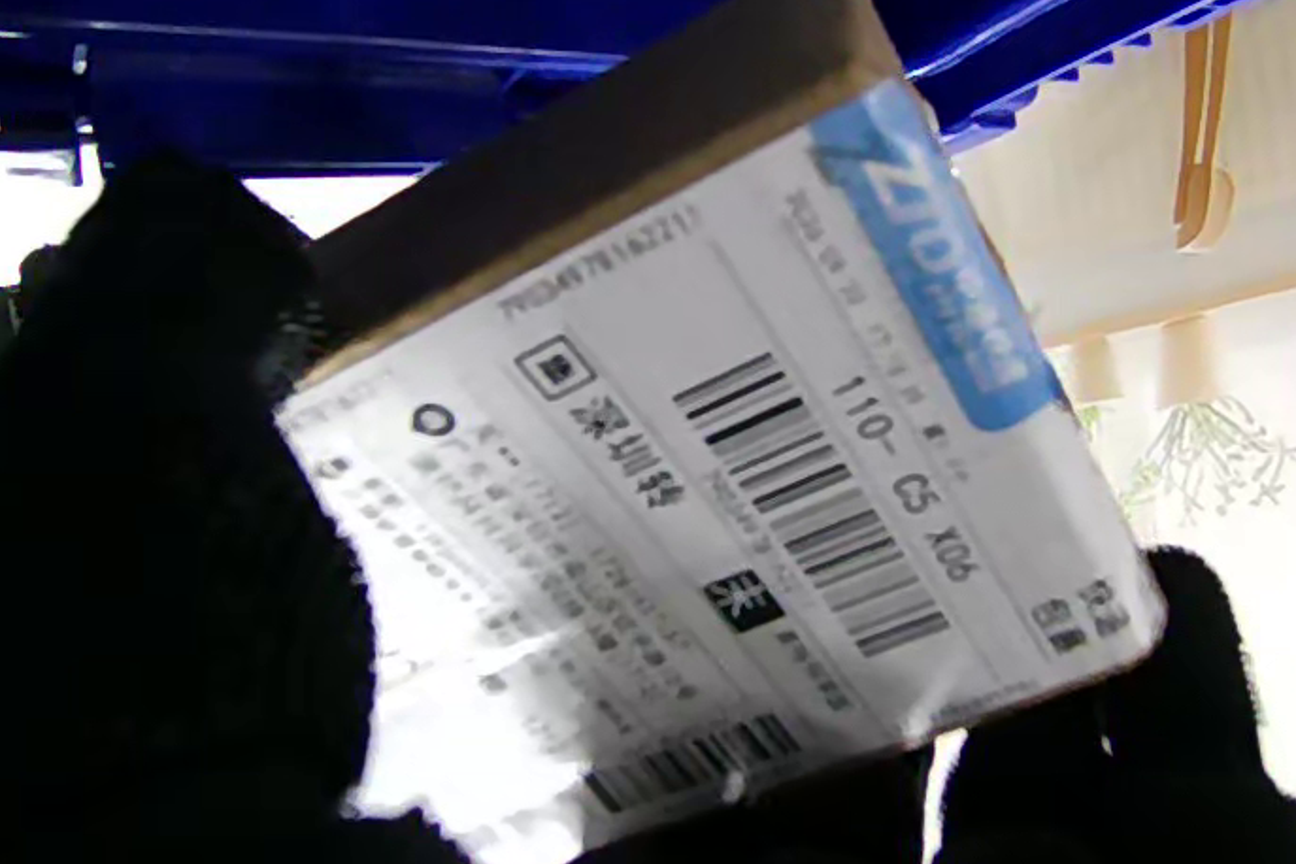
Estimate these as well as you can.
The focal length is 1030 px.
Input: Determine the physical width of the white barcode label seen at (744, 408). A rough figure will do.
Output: approx. 10 mm
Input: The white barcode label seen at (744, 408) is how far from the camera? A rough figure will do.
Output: approx. 96 mm
